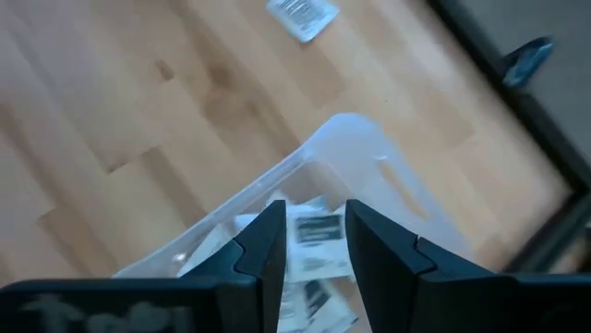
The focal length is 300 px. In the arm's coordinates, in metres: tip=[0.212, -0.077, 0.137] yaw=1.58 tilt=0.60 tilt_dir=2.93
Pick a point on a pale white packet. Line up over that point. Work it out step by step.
Pale white packet: at (305, 15)
Going straight down, the gripper lands at: (279, 227)
Offset right in the picture ≈ 0.021 m
Offset up in the picture ≈ 0.206 m
Picture right, in the arm's axes = (cos(yaw), sin(yaw)) = (cos(1.58), sin(1.58)) = (-0.009, 1.000)
Picture up, in the arm's axes = (-sin(yaw), cos(yaw)) = (-1.000, -0.009)
Move = offset right × picture right + offset up × picture up = 0.021 × (-0.009, 1.000) + 0.206 × (-1.000, -0.009) = (-0.206, 0.019) m
Goal = tip + move = (0.212, -0.077) + (-0.206, 0.019) = (0.006, -0.058) m
Distance to move = √((-0.206)² + 0.019²) = 0.207 m
Lined up already (within 0.02 m)? 0.207 ≥ 0.02, so no
